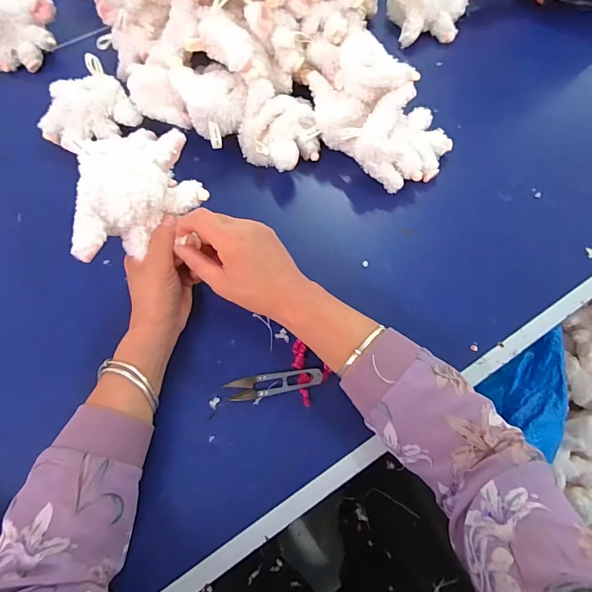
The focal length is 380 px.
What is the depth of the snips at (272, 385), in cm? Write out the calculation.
Endpoints: (224, 388), (322, 371)
Physical span ≈ 10.6 cm
Apparent span = √((322 - 224)² + (388 - 371)²) = 99 px
Distance = focal length · physical span / apparent span = 380 · 10.6 / 99 = 40.7 cm
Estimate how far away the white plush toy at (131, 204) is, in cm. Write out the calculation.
Endpoints: (76, 195), (209, 195)
Physical span ≈ 12.8 cm
Apparent span = 209 - 76 = 133 px
Distance = focal length · physical span / apparent span = 380 · 12.8 / 133 = 36.6 cm
